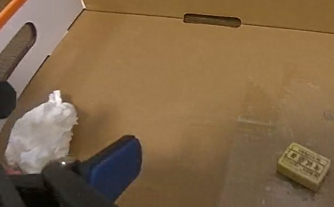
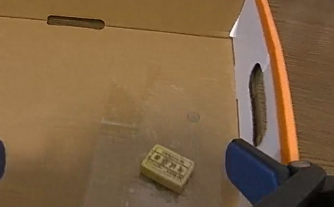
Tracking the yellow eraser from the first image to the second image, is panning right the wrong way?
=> Yes.
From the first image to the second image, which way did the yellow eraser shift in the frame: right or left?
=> Left.
